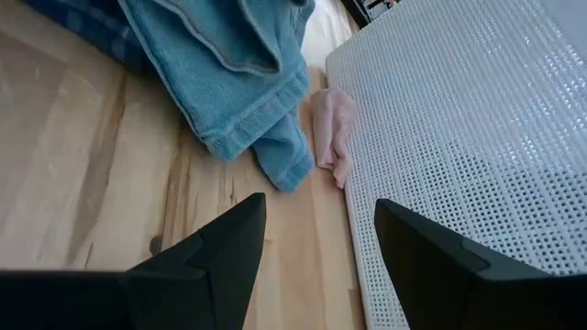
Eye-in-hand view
**Question:** What's the camera's distance to the plaid cloth seen at [94, 17]? Tell me briefly.
**Answer:** Close to 13.2 centimetres.

**Question:** Should the end effector go left or right so it's aligned with the plaid cloth seen at [94, 17]? Tell me briefly.
**Answer:** Looks like left.

**Question:** What vertical jog, in the tool frame, puts the fingertips in line with the plaid cloth seen at [94, 17]? Tell me briefly.
**Answer:** Roughly 7.2 centimetres up.

